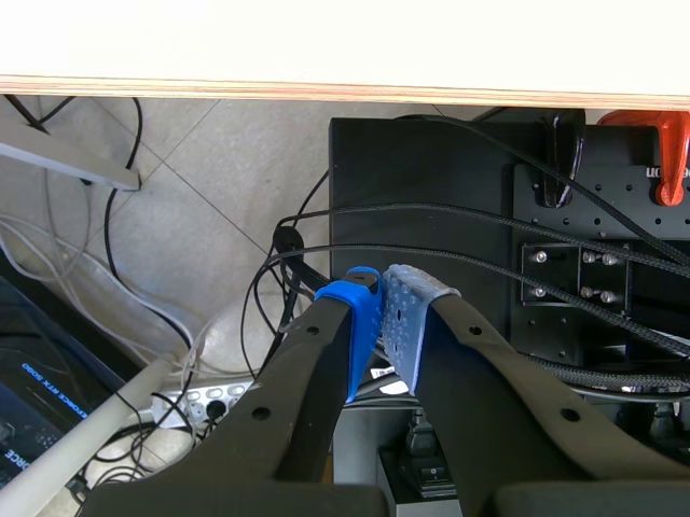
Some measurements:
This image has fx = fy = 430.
(1) Say how much deeper pixel (205, 152) sits than pixel (464, 282). (Unit: millimetres)
Solution: 437
(2) Which one is more in the foreground, pixel (425, 98) or pixel (285, 183)?
Solution: pixel (425, 98)
(3) What is the depth value of pixel (181, 150)? (Unit: millimetres)
Solution: 819
(4) In this picture, how far from the camera is pixel (487, 478)? (Unit: millimetres)
Solution: 77
(5) Give the 3D distance separating pixel (464, 282) and pixel (425, 98). (Unit: millimetres)
Solution: 268
(6) Need depth of pixel (342, 55) from the camera. (Unit: millimetres)
Solution: 127
(7) How long would a straight line from pixel (487, 478) to pixel (205, 152) be? (Unit: millimetres)
Solution: 849
